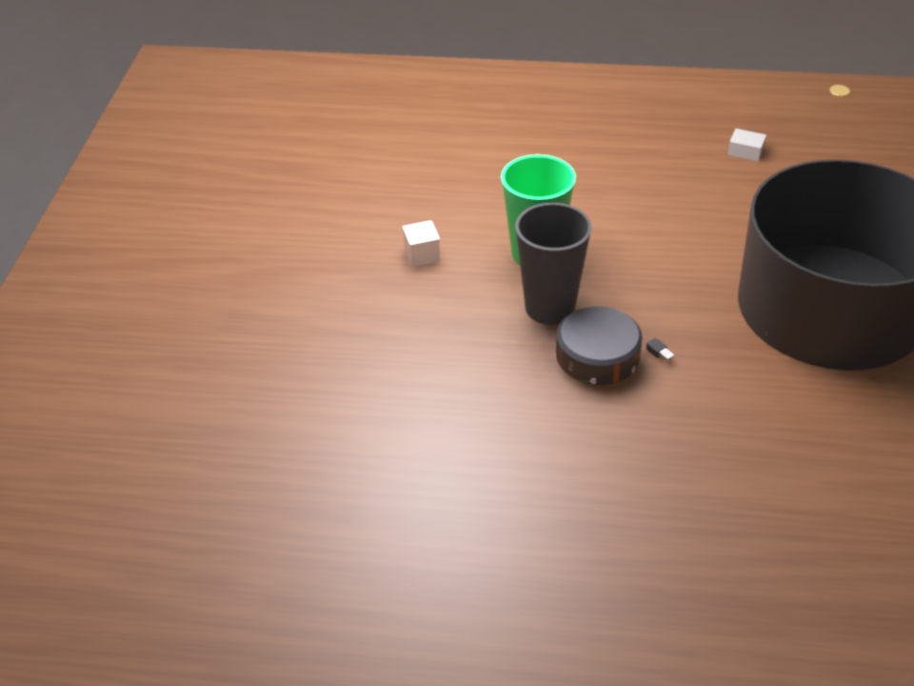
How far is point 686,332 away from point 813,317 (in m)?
0.134

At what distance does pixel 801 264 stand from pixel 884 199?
108 mm

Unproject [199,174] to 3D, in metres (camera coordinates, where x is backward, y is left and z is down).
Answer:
(-1.457, 0.313, -0.204)

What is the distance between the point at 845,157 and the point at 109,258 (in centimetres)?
87.7

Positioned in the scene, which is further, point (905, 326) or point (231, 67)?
point (231, 67)

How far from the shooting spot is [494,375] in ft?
3.938

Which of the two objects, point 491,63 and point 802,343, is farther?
point 491,63

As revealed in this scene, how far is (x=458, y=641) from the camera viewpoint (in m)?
0.983

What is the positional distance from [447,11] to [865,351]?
2628 mm

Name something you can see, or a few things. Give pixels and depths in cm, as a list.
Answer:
- block (421,244): 130.5 cm

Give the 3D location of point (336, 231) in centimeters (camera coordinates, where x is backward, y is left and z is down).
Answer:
(-137.2, 13.8, -12.8)

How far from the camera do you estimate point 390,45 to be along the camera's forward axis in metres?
3.439

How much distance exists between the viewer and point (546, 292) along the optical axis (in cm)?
121.4

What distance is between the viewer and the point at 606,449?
3.700 ft

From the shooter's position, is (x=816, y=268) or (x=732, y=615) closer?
(x=732, y=615)

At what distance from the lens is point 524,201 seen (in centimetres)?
124.2

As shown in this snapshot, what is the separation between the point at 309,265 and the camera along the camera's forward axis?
4.363ft

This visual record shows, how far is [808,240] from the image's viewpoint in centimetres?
132.3
